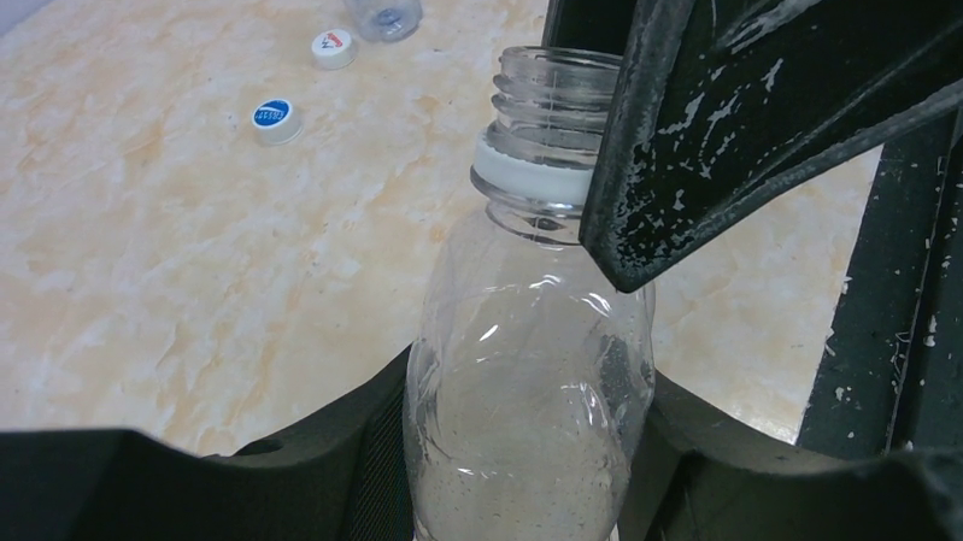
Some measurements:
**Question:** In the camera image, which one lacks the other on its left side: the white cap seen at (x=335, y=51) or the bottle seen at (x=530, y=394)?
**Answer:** the white cap

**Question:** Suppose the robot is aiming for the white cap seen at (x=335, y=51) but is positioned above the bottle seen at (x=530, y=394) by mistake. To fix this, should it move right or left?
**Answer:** left

